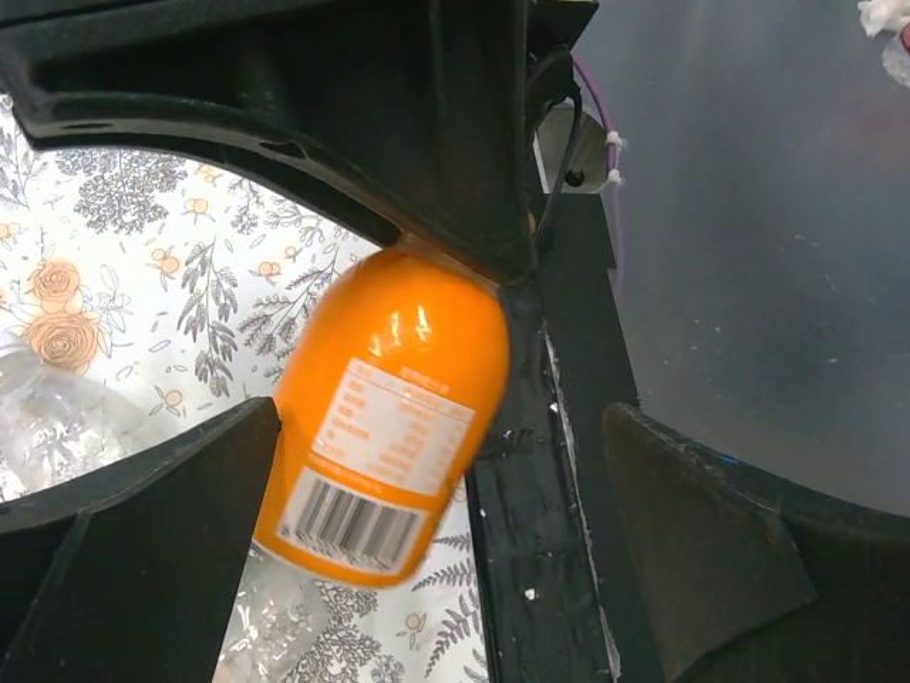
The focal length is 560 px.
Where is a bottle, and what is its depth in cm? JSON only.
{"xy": [393, 384], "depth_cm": 14.1}
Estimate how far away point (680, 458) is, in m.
0.104
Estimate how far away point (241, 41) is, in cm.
9.5
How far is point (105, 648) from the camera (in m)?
0.079
